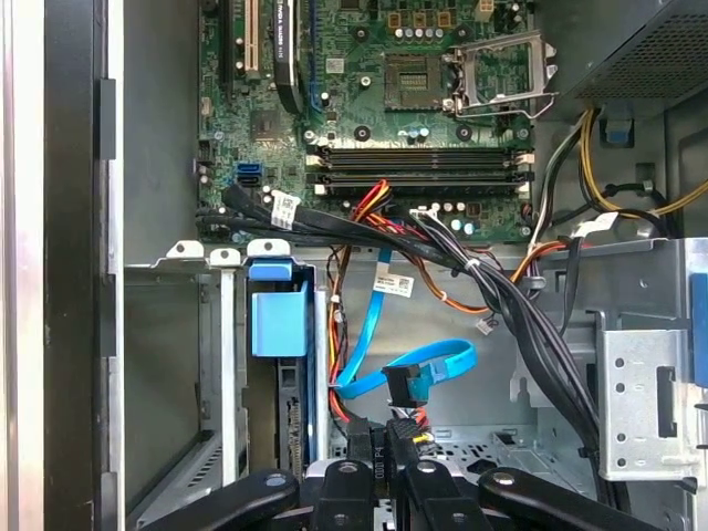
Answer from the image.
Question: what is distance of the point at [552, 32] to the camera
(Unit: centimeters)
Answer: 30.0 cm

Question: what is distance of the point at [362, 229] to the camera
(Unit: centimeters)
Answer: 24.8 cm

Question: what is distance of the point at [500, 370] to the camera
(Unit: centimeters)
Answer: 33.5 cm

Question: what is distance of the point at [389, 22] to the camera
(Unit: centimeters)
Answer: 31.7 cm

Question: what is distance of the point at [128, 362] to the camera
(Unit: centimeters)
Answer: 22.3 cm

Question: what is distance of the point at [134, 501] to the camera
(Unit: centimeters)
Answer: 20.7 cm

